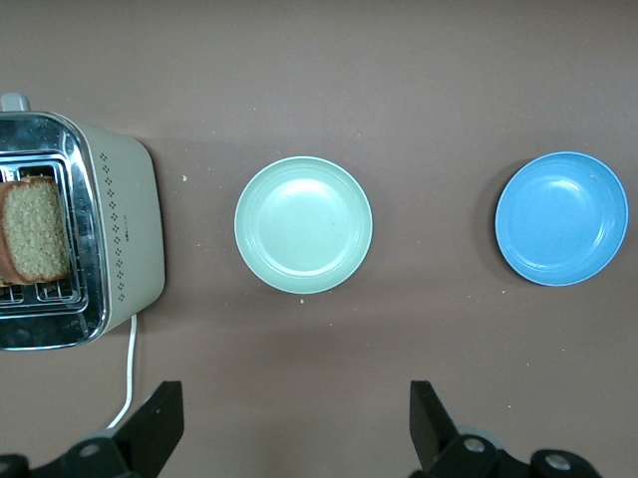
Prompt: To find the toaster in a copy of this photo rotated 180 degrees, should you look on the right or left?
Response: right

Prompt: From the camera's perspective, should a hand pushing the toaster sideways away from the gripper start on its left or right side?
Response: right

